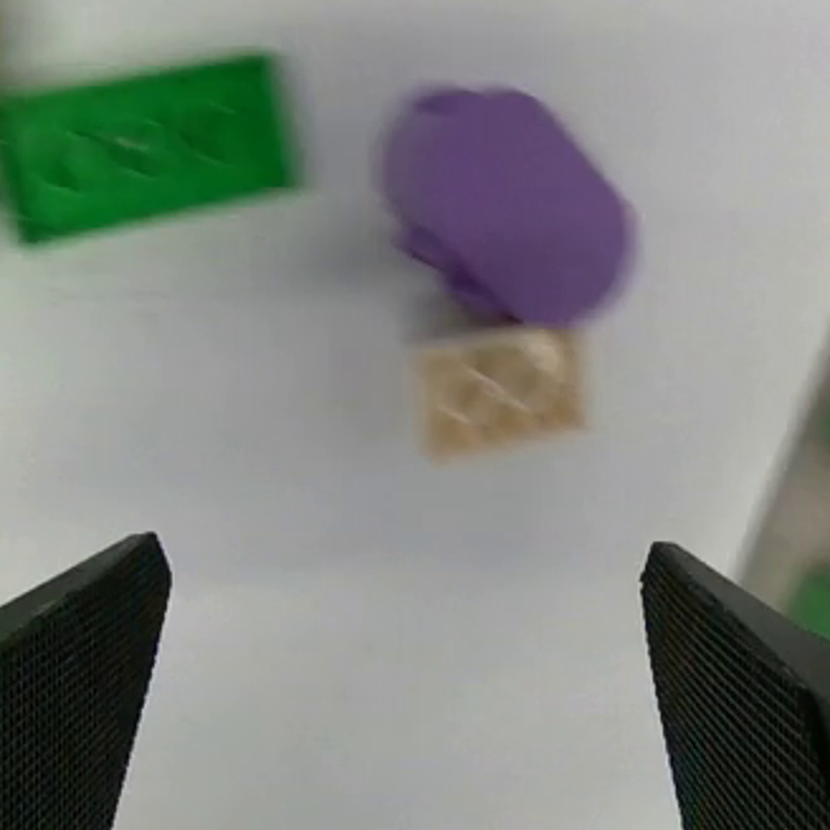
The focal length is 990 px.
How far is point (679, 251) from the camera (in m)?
0.272
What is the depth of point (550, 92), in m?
0.246
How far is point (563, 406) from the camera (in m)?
0.255
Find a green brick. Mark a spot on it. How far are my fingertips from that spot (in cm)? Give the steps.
Where the fingertips would meet: pixel (399, 554), depth ≈ 14.9 cm
Green brick: pixel (170, 140), depth ≈ 20.9 cm
Forward = object depth - fingertip depth = 20.9 - 14.9 = 6.0 cm
Right of the fingertips ≈ -5.1 cm
Down from the fingertips ≈ -8.0 cm
Total distance = √(forward² + right² + down²) = √(6.0² + (-5.1)² + (-8.0)²) = 11.2 cm
